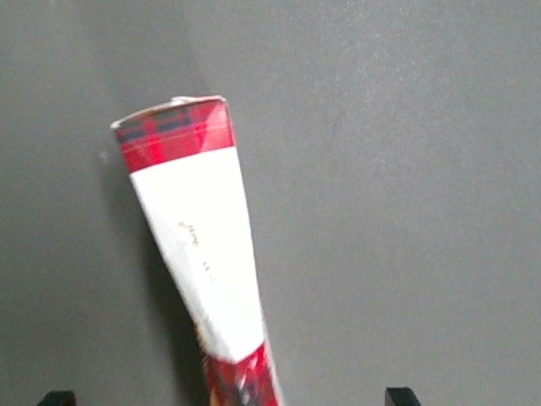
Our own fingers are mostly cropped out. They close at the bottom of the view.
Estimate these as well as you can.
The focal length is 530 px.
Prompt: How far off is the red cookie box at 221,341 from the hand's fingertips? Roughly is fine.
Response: Roughly 3 cm.

